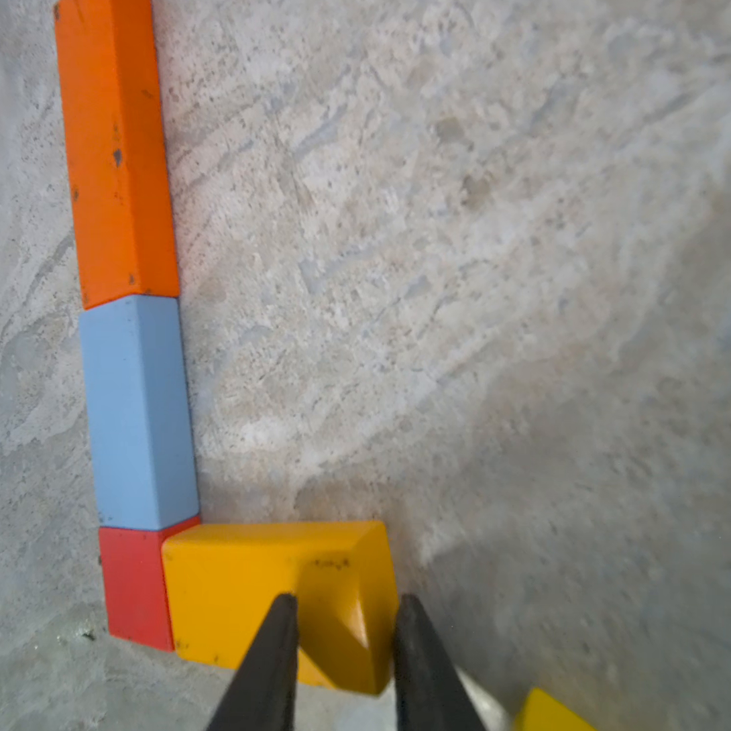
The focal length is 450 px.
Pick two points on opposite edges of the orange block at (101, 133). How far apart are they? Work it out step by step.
Real size ≈ 3.0 cm
Edge pixels: (65, 137), (162, 127)
Apparent size = √((162 − 65)² + (137 − 127)²) = 98 px
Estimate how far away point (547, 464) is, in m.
0.085
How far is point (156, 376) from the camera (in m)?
0.123
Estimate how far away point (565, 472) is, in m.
0.083
